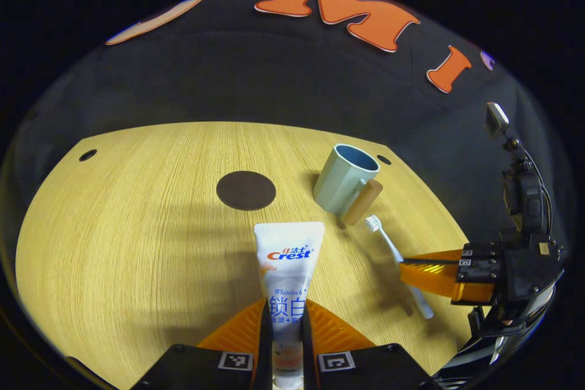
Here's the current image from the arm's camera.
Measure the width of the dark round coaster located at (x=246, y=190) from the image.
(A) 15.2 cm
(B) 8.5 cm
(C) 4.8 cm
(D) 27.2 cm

(B)

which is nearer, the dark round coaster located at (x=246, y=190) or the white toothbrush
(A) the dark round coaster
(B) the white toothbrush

(B)

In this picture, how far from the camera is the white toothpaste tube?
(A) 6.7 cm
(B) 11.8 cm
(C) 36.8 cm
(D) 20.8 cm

(B)

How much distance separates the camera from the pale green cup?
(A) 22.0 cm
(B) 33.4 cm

(A)

